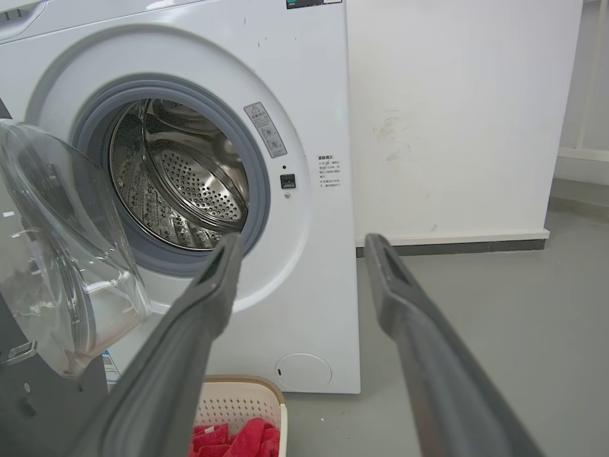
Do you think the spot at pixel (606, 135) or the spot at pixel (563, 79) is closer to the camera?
spot at pixel (563, 79)
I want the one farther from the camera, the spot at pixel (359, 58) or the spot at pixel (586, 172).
spot at pixel (586, 172)
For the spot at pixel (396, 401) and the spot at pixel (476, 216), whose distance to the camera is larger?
spot at pixel (476, 216)
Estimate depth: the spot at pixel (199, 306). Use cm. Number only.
8.7
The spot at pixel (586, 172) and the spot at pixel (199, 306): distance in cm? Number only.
184.8
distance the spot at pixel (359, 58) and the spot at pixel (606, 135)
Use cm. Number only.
117.3
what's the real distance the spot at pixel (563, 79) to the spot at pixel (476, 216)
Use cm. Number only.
46.0
